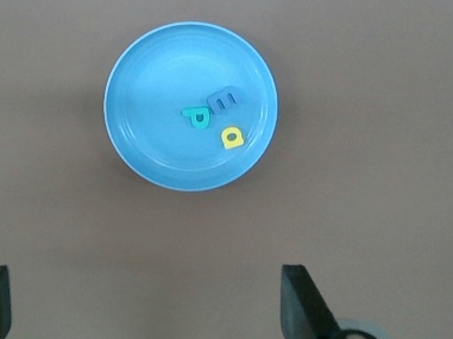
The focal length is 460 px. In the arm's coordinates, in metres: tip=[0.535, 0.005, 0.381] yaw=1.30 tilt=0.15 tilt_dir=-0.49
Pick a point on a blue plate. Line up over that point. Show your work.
Blue plate: at (192, 96)
Going straight down, the gripper lands at: (177, 76)
Gap right in the image ≈ 0.016 m
Gap up in the image ≈ -0.025 m
Image right, in the arm's axes = (cos(yaw), sin(yaw)) = (cos(1.30), sin(1.30)) = (0.267, 0.964)
Image up, in the arm's axes = (-sin(yaw), cos(yaw)) = (-0.964, 0.267)
Move = gap right * image right + gap up * image up = 0.016 * (0.267, 0.964) + (-0.025) * (-0.964, 0.267) = (0.028, 0.009) m
New position = tip + move = (0.535, 0.005) + (0.028, 0.009) = (0.563, 0.014) m
Distance to move = sqrt(0.028^2 + 0.009^2) = 0.029 m
Lined up before the move (within 0.02 m)? 0.029 >= 0.02, so no
